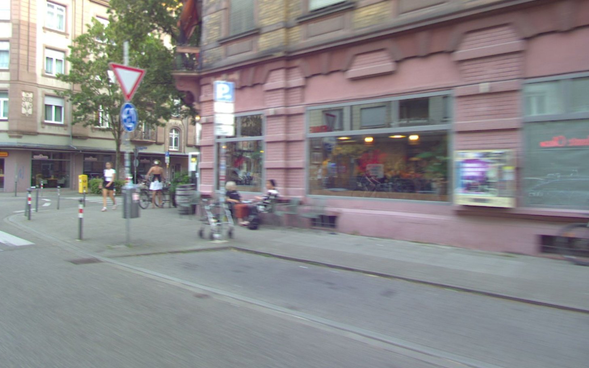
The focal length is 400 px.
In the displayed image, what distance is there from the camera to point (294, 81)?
34.4 ft

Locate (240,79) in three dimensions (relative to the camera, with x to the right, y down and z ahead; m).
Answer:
(-1.58, -2.95, 11.44)

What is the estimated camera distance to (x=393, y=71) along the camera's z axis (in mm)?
8992

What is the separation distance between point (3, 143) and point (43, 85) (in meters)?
5.06

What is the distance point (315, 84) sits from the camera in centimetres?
1020

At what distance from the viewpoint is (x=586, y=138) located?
7182mm

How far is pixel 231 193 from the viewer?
1102 centimetres

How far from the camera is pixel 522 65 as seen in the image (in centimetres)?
763

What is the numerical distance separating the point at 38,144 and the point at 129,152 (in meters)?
7.54

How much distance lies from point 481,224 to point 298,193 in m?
4.21

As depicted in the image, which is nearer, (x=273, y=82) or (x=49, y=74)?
(x=273, y=82)

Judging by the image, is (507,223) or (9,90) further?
(9,90)

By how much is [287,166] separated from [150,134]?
28419 mm

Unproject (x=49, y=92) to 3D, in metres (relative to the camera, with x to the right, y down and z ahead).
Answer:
(-18.50, -6.71, 28.50)

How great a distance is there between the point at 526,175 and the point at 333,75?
4568 millimetres

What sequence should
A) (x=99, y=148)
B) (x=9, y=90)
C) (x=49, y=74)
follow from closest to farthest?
(x=9, y=90), (x=49, y=74), (x=99, y=148)

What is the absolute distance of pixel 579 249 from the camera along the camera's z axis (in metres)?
7.02

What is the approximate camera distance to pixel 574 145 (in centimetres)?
731

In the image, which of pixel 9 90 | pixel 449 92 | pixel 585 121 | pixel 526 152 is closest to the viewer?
pixel 585 121

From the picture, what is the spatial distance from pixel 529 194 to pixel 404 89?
306cm

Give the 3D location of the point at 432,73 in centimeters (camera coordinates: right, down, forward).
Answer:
(283, -222, 856)

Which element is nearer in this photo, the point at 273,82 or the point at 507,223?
the point at 507,223

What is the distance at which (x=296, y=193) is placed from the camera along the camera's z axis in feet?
34.5
